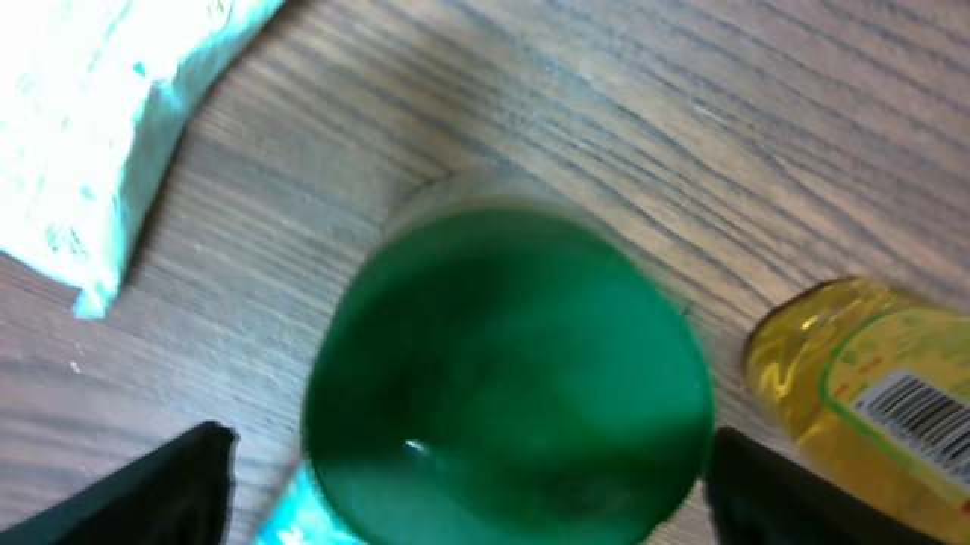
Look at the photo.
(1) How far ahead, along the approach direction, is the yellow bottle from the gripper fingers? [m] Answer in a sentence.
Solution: The approach depth from the fingertips to the yellow bottle is about 0.039 meters.
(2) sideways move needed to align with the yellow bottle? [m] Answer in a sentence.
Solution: The left-right offset of the yellow bottle with respect to the end effector is 0.103 meters right.
